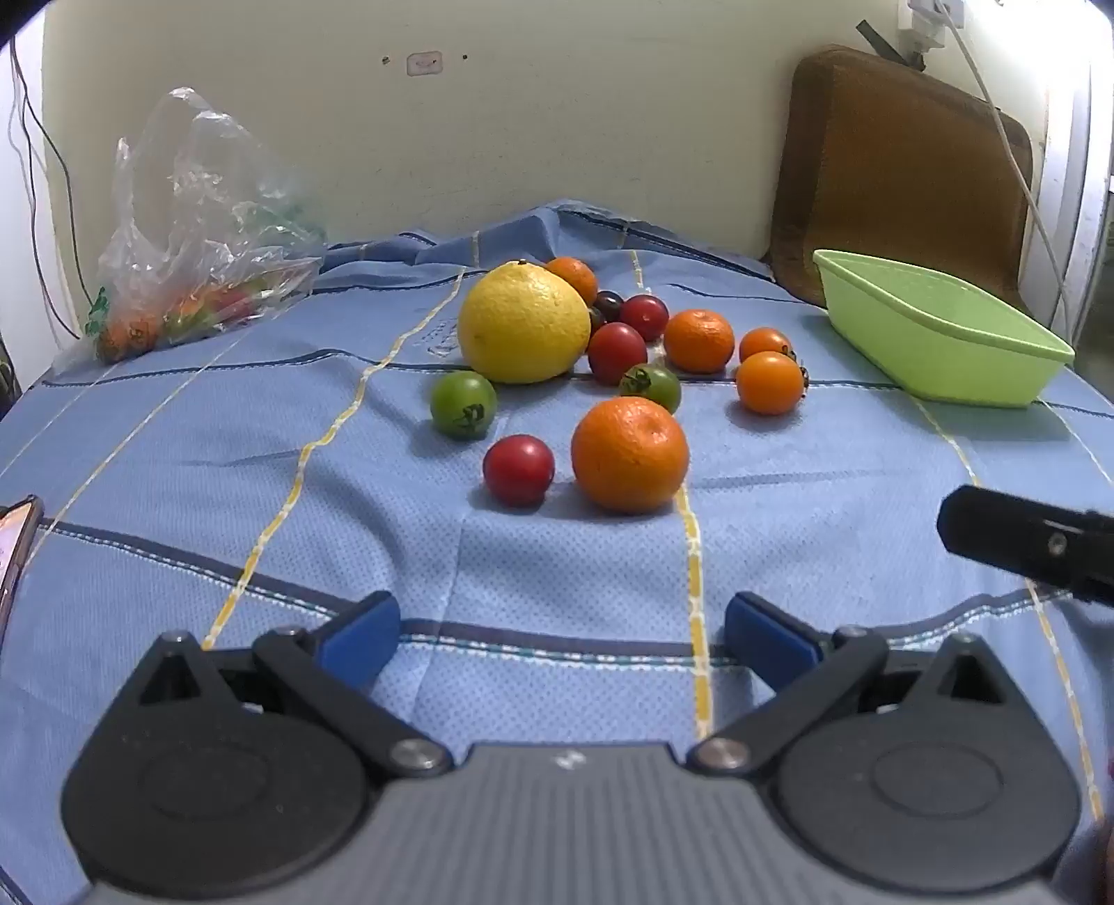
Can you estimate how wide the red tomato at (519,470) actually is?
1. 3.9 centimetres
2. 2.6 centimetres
2
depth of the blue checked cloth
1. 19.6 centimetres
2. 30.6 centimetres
1
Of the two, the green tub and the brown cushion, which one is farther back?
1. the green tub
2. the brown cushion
2
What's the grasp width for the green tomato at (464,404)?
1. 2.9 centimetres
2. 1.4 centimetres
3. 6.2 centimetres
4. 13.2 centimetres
1
